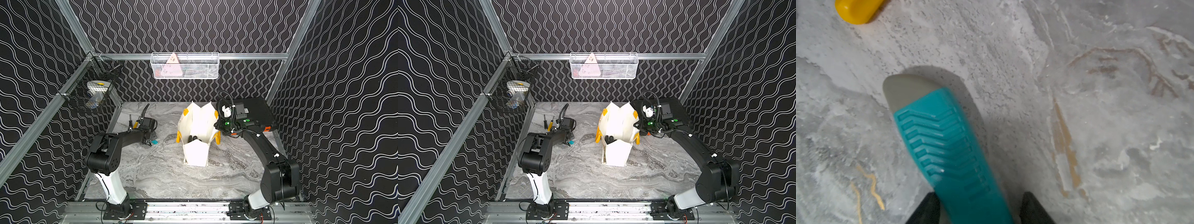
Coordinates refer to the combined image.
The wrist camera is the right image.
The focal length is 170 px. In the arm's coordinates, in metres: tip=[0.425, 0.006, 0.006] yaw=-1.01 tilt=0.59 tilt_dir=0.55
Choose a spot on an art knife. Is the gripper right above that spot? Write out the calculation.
Art knife: at (950, 146)
Going straight down, the gripper lands at: (981, 204)
Gap right in the image ~ -0.014 m
Gap up in the image ~ 0.032 m
Image right, in the arm's axes = (cos(yaw), sin(yaw)) = (cos(-1.01), sin(-1.01)) = (0.532, -0.847)
Image up, in the arm's axes = (-sin(yaw), cos(yaw)) = (0.847, 0.532)
Move = gap right * image right + gap up * image up = -0.014 * (0.532, -0.847) + 0.032 * (0.847, 0.532) = (0.020, 0.029) m
Goal = tip + move = (0.425, 0.006) + (0.020, 0.029) = (0.445, 0.035) m
Length of the move = sqrt(0.020**2 + 0.029**2) = 0.035 m
Lined up (within 0.02 m)? 0.035 >= 0.02, so no
